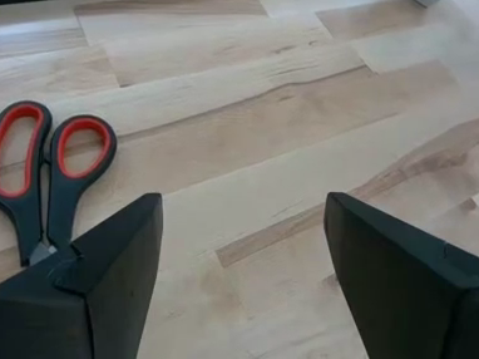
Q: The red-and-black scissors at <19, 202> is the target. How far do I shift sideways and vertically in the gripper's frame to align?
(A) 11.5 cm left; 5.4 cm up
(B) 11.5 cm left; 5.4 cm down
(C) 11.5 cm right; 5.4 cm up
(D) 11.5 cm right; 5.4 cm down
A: (B) 11.5 cm left; 5.4 cm down
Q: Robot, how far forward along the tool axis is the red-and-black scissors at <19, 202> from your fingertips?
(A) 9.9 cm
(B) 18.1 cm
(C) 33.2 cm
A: (A) 9.9 cm
